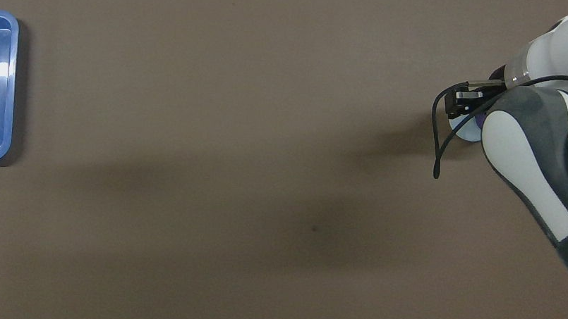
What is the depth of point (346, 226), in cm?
85.3
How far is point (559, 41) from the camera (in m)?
0.51
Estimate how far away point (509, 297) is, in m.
0.83
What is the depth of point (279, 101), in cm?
88.4
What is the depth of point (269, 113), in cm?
88.2
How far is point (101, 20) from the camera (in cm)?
89.8
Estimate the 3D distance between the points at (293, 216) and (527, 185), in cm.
45.4
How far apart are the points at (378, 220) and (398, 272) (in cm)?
9.4
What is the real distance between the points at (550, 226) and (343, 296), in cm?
46.7
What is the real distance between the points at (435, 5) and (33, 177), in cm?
80.0
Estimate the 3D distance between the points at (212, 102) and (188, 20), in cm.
16.1
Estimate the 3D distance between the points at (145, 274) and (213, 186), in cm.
18.7
